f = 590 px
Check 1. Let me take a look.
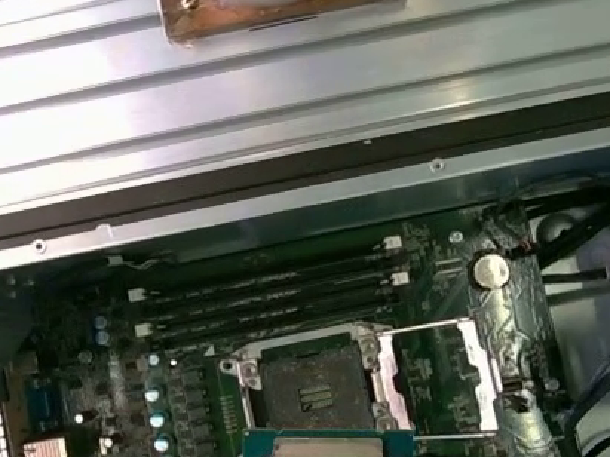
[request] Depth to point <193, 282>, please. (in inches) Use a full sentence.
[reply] The distance between the camera and point <193, 282> comes out to 13.5 inches.
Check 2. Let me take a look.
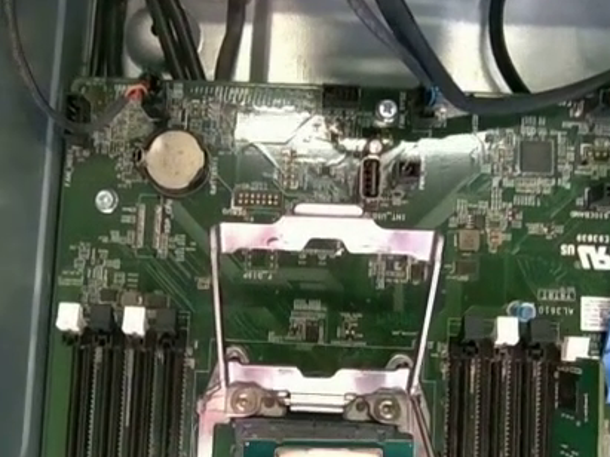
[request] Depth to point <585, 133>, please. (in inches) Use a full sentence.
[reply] The range from the camera to point <585, 133> is 8.1 inches.
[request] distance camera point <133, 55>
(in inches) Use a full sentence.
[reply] The camera is separated from point <133, 55> by 8.9 inches.
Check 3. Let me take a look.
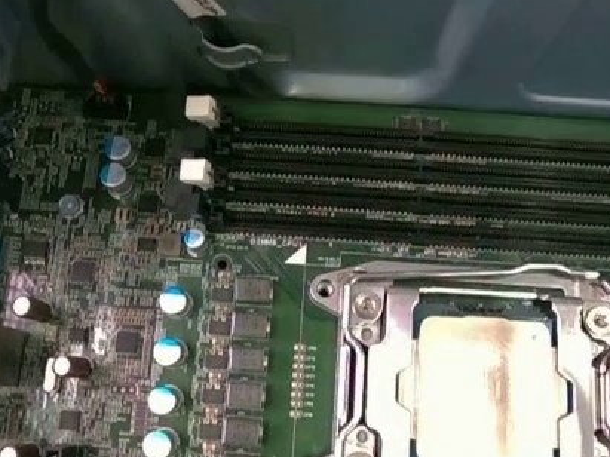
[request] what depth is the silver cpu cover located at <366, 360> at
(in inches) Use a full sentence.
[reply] The distance from the camera to the silver cpu cover located at <366, 360> is 6.7 inches.
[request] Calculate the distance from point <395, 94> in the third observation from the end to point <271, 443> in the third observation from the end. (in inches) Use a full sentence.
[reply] The distance from point <395, 94> in the third observation from the end to point <271, 443> in the third observation from the end is 10.8 inches.
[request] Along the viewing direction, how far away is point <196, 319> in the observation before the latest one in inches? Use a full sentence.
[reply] The camera sees point <196, 319> in the observation before the latest one at a depth of 7.7 inches.
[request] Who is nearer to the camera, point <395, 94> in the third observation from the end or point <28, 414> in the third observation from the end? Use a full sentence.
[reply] Of the two, point <395, 94> in the third observation from the end and point <28, 414> in the third observation from the end, the one nearest the camera is point <28, 414> in the third observation from the end.
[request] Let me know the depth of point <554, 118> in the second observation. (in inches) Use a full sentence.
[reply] The distance between the camera and point <554, 118> in the second observation comes out to 8.2 inches.
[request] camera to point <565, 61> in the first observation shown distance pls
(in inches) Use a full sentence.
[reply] From where the picture was taken, point <565, 61> in the first observation shown is about 15.1 inches away.
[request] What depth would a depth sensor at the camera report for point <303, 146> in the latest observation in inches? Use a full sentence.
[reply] The depth of point <303, 146> in the latest observation is 7.5 inches.
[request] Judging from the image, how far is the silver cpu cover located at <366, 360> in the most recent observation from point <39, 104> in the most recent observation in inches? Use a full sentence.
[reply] The silver cpu cover located at <366, 360> in the most recent observation and point <39, 104> in the most recent observation sit about 5.3 inches from each other.
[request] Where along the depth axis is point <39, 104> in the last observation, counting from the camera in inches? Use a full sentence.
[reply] The estimated depth of point <39, 104> in the last observation from the camera is 7.7 inches.
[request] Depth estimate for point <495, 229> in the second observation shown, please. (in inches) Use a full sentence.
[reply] The range from the camera to point <495, 229> in the second observation shown is 7.9 inches.
